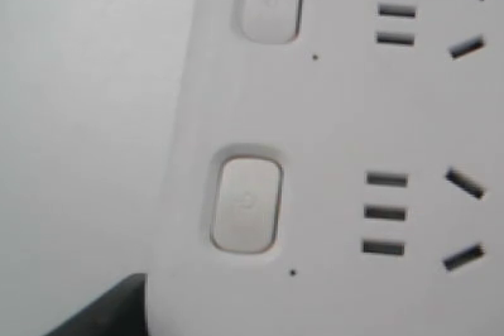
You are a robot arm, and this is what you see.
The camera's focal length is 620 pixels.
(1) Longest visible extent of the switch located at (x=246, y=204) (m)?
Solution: 0.016 m
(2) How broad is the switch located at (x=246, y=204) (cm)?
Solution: 1.0 cm
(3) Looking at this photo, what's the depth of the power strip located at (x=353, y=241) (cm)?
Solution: 9.8 cm
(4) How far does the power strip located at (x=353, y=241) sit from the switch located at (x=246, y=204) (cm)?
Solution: 1.8 cm
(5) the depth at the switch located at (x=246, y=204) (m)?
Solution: 0.100 m
